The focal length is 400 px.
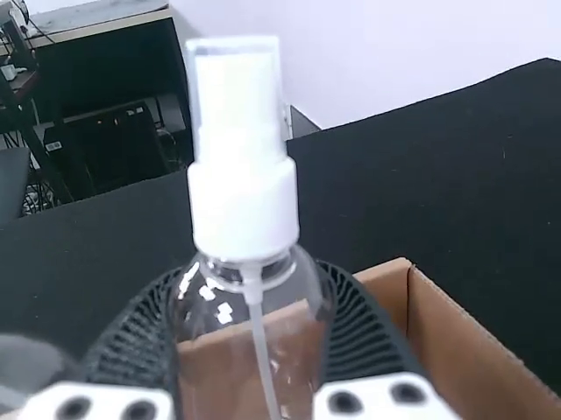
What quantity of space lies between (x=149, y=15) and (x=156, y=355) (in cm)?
150.7

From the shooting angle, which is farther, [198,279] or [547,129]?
[547,129]

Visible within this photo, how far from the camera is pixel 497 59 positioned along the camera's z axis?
460 millimetres

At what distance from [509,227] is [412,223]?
51 mm

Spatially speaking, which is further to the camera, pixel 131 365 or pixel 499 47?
pixel 499 47

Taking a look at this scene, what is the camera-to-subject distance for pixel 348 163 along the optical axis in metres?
0.29

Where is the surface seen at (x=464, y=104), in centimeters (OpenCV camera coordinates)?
(15.3, -8.2, 32.3)

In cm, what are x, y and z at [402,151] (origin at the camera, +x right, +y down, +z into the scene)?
(9.1, -3.9, 28.5)

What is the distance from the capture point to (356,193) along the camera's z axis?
261 mm

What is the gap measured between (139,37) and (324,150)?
1420mm

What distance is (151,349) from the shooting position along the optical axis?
8.8 centimetres

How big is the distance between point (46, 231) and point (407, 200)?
235mm

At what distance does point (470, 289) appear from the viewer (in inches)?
7.89

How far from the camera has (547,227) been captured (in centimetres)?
21.7

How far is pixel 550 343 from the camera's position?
0.568ft

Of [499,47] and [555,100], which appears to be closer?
[555,100]

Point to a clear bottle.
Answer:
(264, 290)

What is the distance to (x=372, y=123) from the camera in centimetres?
31.9
